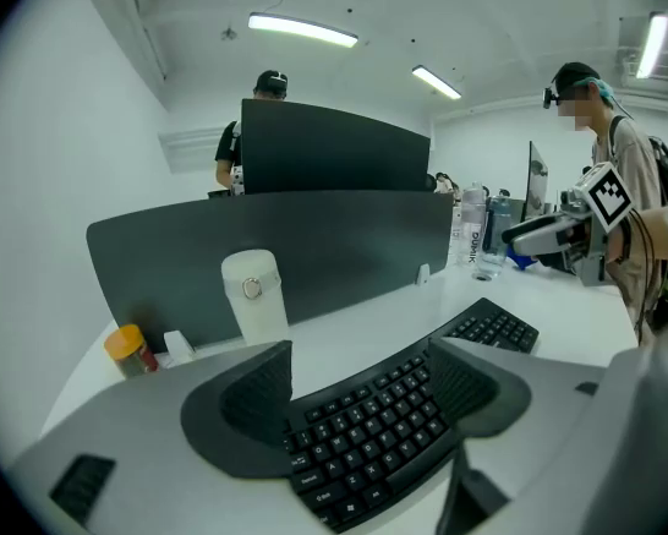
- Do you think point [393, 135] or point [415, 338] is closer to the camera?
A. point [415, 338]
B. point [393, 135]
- A. point [415, 338]
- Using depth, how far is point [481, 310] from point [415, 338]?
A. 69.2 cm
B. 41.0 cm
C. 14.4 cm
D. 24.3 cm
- C. 14.4 cm
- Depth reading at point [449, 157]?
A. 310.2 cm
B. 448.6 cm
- A. 310.2 cm
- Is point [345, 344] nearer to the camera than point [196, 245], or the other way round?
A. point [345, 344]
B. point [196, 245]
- B. point [196, 245]
